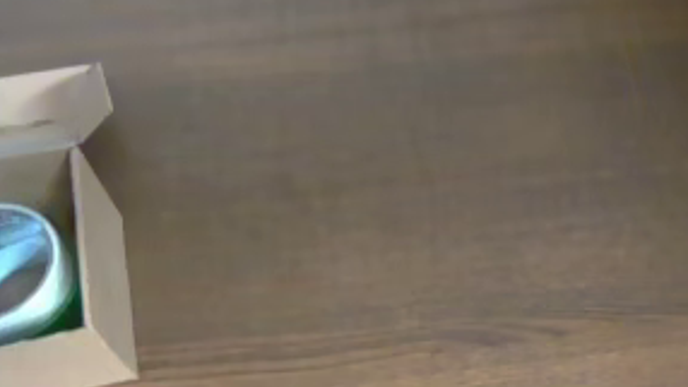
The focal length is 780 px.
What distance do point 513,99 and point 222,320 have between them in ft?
1.018

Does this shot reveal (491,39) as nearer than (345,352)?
No

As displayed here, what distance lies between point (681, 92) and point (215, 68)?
41.7 cm

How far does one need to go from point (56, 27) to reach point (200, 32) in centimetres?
12.6

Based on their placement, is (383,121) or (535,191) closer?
(535,191)

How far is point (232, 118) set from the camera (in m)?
0.684

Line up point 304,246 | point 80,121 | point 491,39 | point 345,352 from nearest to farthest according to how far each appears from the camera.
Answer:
point 345,352, point 304,246, point 80,121, point 491,39

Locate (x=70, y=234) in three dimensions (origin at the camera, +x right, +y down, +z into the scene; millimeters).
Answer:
(-202, 32, 624)

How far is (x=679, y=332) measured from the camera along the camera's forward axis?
0.560 metres

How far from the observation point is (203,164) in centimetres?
66.2

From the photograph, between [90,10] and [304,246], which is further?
[90,10]

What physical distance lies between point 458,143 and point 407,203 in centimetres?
7.3

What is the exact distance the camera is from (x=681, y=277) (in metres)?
0.583

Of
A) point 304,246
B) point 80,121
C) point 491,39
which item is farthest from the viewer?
point 491,39

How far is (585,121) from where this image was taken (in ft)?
2.185

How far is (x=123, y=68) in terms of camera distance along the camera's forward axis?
0.717 metres

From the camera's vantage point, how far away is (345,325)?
58.1 cm

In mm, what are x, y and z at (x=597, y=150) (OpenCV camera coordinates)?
(218, -38, 650)

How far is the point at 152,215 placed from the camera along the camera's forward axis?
2.099 ft

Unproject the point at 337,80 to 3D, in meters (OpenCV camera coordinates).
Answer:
(-0.002, -0.099, 0.701)

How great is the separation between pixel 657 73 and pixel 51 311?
21.03 inches

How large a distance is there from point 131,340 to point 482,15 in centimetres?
42.1

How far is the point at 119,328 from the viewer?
549 millimetres
